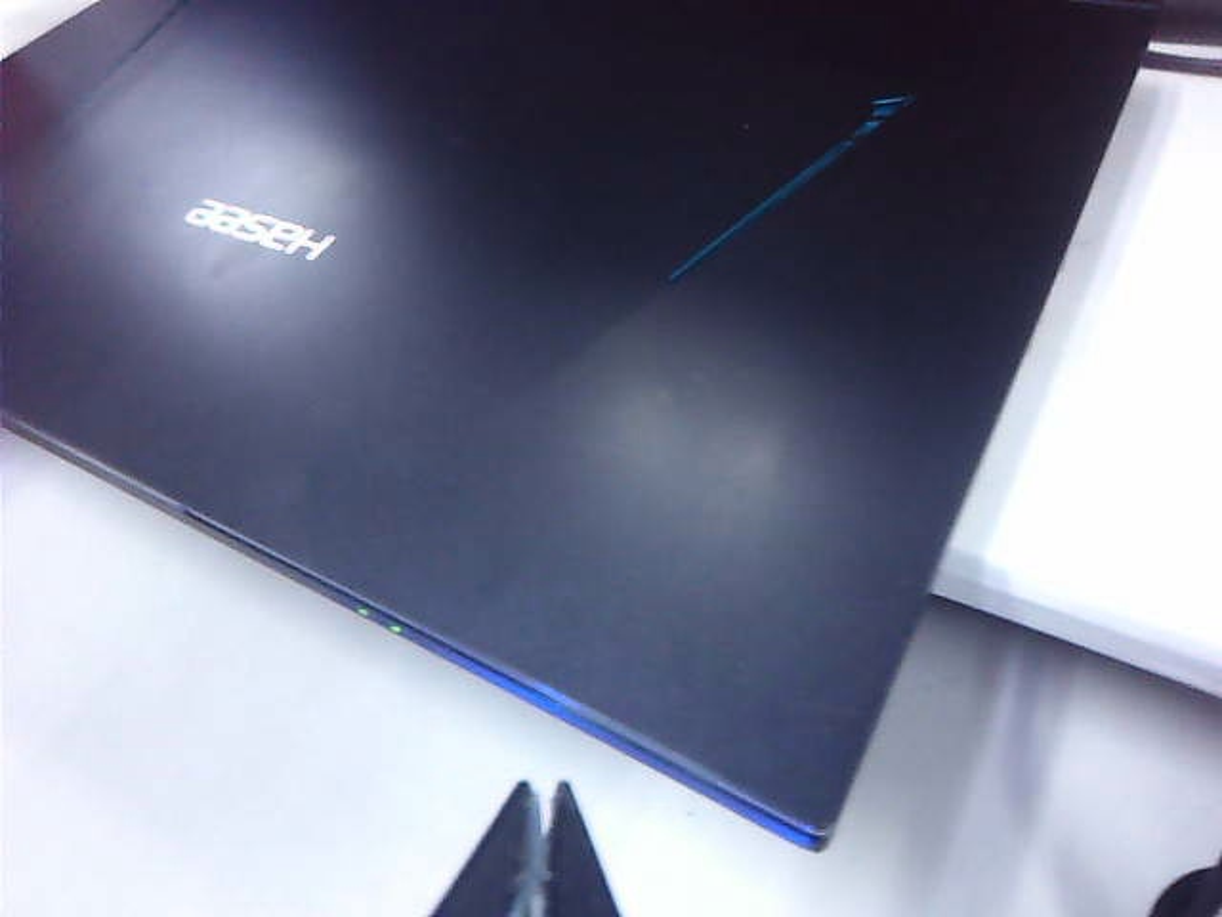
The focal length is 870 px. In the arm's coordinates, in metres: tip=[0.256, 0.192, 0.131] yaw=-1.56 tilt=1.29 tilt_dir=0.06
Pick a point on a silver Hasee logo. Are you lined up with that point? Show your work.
Silver Hasee logo: pixel (243, 224)
Spot straight below the gripper: (593, 886)
Error right in the picture ~ -0.097 m
Error up in the picture ~ 0.158 m
Picture right, in the arm's axes = (cos(yaw), sin(yaw)) = (cos(-1.56), sin(-1.56)) = (0.011, -1.000)
Picture up, in the arm's axes = (-sin(yaw), cos(yaw)) = (1.000, 0.011)
Move = error right * picture right + error up * picture up = -0.097 * (0.011, -1.000) + 0.158 * (1.000, 0.011) = (0.157, 0.099) m
Target = tip + move = (0.256, 0.192) + (0.157, 0.099) = (0.413, 0.291) m
Length of the move = sqrt(0.157**2 + 0.099**2) = 0.186 m
Lined up (within 0.02 m)? 0.186 >= 0.02, so no
